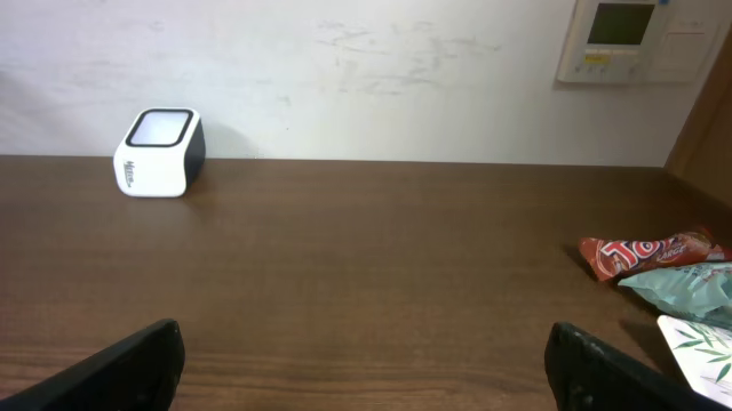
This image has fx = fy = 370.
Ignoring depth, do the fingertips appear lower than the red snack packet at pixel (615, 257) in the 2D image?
Yes

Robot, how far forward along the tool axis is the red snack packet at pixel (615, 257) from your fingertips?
About 9.6 inches

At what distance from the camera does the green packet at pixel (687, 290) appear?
About 11.7 inches

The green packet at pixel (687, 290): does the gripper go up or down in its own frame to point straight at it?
Down

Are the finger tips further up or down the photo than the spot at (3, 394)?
Up

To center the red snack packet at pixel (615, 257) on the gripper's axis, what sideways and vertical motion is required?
Right: 9.9 inches / down: 5.1 inches

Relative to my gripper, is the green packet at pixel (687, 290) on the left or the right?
Right

